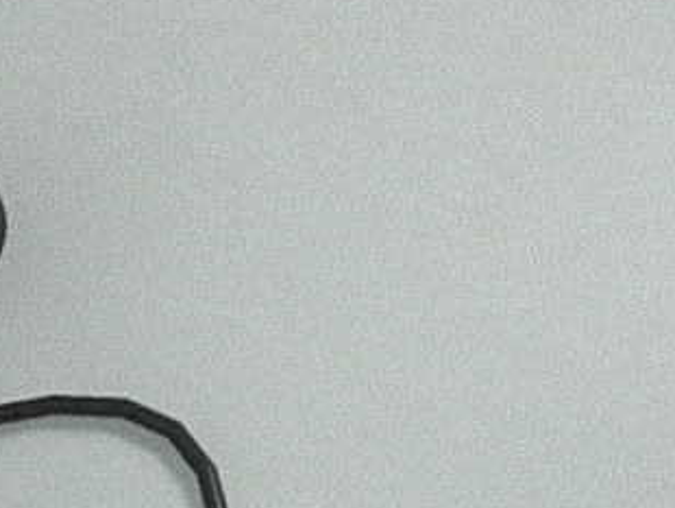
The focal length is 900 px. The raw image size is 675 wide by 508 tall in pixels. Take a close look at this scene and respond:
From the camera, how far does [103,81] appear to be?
0.296 meters

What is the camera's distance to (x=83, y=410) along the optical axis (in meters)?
0.222

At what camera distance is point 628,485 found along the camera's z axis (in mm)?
199

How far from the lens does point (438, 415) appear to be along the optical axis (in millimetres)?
214

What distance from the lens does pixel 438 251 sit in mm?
242

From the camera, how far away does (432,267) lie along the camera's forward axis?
0.239 meters

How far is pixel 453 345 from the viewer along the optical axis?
22.5 cm
